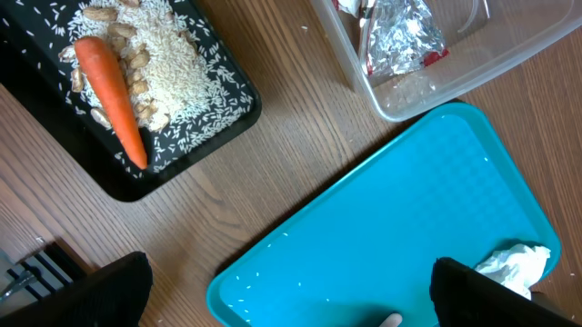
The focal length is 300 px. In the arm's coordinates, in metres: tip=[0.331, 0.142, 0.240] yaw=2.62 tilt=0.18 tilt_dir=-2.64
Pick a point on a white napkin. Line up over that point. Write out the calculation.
White napkin: at (514, 267)
Spot straight below the gripper: (270, 127)
Offset right in the image ≈ 0.311 m
Offset up in the image ≈ -0.178 m
Image right, in the arm's axes = (cos(yaw), sin(yaw)) = (cos(2.62), sin(2.62)) = (-0.867, 0.498)
Image up, in the arm's axes = (-sin(yaw), cos(yaw)) = (-0.498, -0.867)
Move = offset right × image right + offset up × image up = 0.311 × (-0.867, 0.498) + (-0.178) × (-0.498, -0.867) = (-0.181, 0.309) m
Goal = tip + move = (0.331, 0.142) + (-0.181, 0.309) = (0.150, 0.451) m
Distance to move = √((-0.181)² + 0.309²) = 0.358 m
Lined up before the move (within 0.02 m)? 0.358 ≥ 0.02, so no
